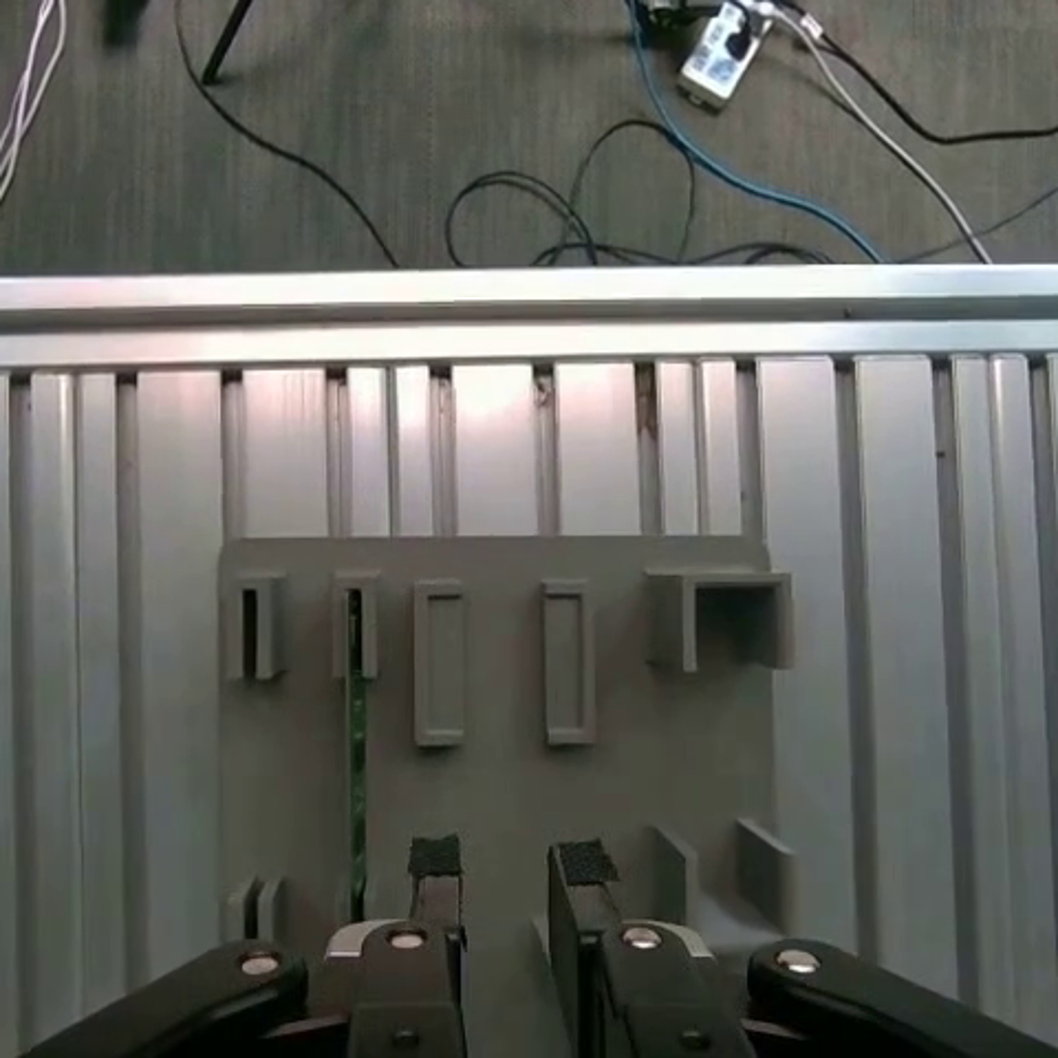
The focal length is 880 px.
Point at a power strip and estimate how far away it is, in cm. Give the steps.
Pixel: (710, 76)
Endpoints: (699, 42), (746, 70)
Size in the image = √((746 − 699)² + (70 − 42)²) = 55 px
True size ≈ 7.5 cm
Distance from the camera = focal length × true size / size in the image = 880 × 7.5 / 55 = 120.0 cm
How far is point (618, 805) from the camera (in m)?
0.324
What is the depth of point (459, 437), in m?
0.335
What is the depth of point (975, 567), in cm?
34.1
